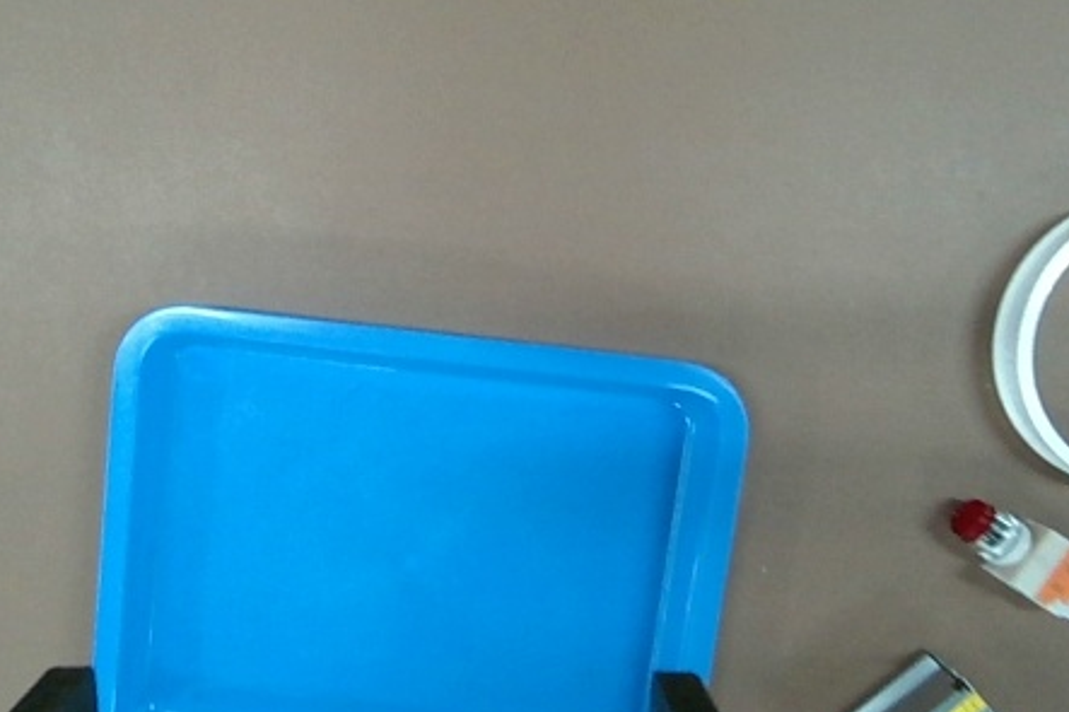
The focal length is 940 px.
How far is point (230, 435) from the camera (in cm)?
52.2
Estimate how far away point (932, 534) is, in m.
0.53
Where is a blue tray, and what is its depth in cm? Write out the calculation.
Location: (411, 558)
Opposite edges: (104, 536), (721, 604)
Size in the image = sqrt((721 - 104)^2 + (604 - 536)^2) = 621 px
Real size ≈ 33.5 cm
Depth = focal length * real size / size in the image = 940 * 33.5 / 621 = 50.7 cm
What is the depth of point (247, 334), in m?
0.49
